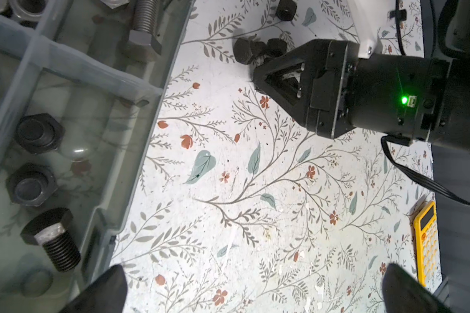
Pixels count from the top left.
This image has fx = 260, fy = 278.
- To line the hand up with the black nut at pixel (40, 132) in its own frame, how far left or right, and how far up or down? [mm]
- 121 mm left; 21 mm up
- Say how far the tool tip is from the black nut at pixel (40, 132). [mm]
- about 142 mm
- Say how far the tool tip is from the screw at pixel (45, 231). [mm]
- about 126 mm
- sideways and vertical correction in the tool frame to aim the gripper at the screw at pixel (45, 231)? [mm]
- 115 mm left; 23 mm down
